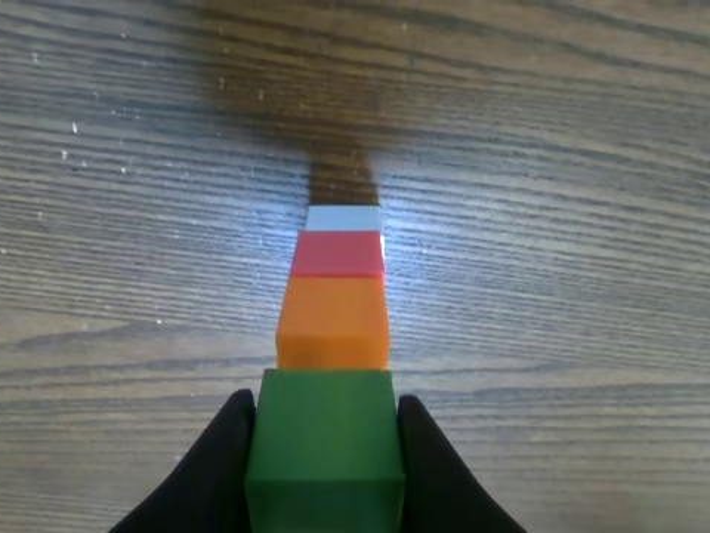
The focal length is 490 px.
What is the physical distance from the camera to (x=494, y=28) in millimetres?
149

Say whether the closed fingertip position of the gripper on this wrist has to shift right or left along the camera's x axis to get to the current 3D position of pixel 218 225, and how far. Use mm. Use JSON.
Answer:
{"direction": "left", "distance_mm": 46}

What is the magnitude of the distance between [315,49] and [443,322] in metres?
0.11

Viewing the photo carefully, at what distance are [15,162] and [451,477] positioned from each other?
17.8 centimetres

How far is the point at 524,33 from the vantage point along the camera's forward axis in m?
0.15

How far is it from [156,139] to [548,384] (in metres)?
0.19

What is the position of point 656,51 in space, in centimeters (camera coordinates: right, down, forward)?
(9.3, -6.6, 15.4)

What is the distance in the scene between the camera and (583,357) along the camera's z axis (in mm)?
210

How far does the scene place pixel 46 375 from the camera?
0.21 metres

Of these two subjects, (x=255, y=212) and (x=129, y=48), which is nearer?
(x=129, y=48)

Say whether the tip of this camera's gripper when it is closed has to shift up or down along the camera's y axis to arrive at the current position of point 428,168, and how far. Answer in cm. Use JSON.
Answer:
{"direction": "up", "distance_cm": 6.6}

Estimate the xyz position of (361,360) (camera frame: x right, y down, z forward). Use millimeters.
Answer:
(1, 21, 107)

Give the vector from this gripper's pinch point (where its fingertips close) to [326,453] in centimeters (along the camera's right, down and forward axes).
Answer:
(0.0, -0.1, -2.1)

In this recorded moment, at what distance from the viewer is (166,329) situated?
199 millimetres

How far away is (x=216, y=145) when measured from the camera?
164mm

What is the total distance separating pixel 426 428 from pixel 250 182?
11.8 centimetres

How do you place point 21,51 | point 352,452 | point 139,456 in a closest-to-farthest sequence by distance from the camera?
point 352,452 < point 21,51 < point 139,456

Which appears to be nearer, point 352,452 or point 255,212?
point 352,452

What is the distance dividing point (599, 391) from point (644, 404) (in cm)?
2.3

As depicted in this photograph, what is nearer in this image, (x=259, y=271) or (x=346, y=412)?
(x=346, y=412)

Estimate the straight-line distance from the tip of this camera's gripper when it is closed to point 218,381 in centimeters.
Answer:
12.9

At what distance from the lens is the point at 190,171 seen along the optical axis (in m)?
0.17

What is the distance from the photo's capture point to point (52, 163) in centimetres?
16.5

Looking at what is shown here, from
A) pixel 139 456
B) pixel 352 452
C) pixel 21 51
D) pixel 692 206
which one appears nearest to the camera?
pixel 352 452

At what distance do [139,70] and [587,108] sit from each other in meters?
0.15

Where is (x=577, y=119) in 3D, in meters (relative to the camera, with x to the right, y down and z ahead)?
(0.073, -0.048, 0.163)

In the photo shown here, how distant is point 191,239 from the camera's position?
0.590ft
